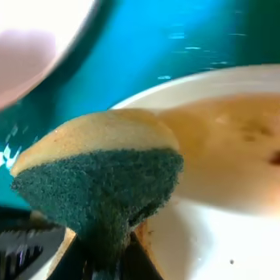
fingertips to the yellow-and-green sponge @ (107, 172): 3.8 centimeters
